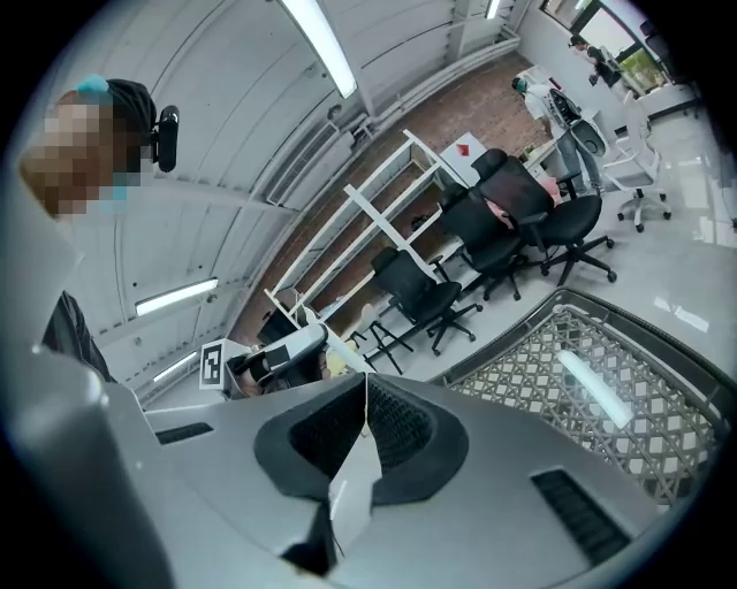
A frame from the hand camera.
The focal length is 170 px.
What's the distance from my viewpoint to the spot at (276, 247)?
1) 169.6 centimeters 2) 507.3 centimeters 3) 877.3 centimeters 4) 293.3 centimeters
4
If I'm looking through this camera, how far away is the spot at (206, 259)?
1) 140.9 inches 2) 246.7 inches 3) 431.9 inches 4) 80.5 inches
4
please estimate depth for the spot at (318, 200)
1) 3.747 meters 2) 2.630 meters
2
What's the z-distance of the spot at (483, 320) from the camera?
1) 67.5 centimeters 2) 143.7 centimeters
2
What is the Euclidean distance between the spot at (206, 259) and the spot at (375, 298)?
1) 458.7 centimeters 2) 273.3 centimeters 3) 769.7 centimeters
2
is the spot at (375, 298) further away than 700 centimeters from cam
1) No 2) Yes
1
